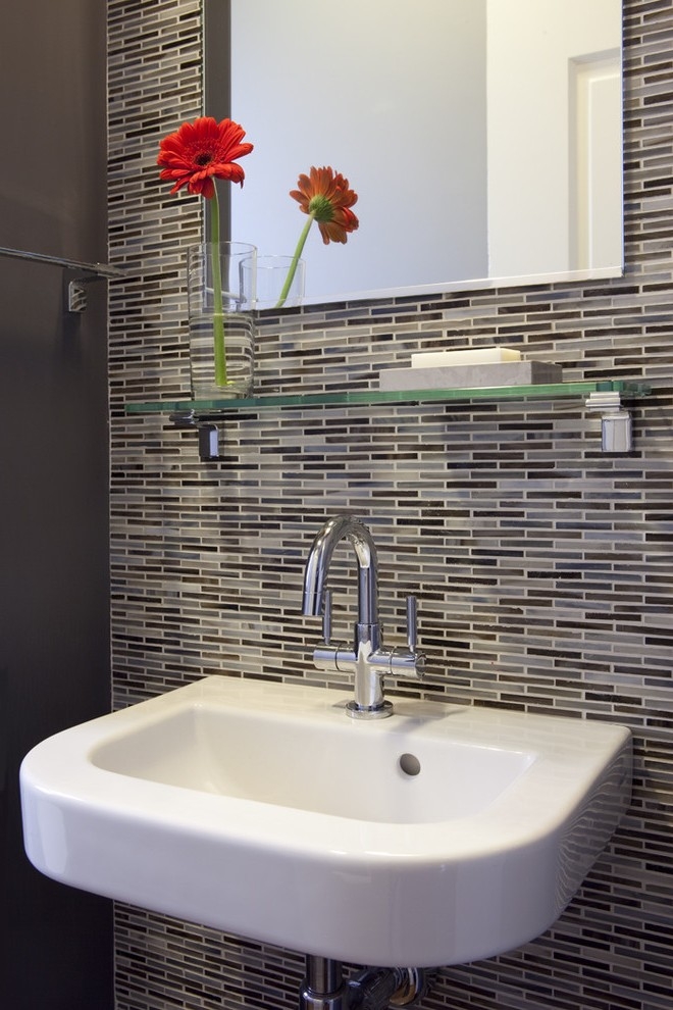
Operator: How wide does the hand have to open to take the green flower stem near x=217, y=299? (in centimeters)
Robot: Somewhere near 0.9 cm.
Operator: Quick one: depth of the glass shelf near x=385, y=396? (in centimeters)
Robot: I'd estimate 156.3 cm.
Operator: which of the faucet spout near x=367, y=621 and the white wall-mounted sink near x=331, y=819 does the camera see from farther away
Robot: That's the faucet spout.
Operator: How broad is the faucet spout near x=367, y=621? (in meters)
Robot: About 0.100 m across.
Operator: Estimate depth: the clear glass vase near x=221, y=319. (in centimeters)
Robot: About 173.1 cm.
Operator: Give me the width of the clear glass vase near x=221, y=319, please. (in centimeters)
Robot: Close to 7.4 cm.
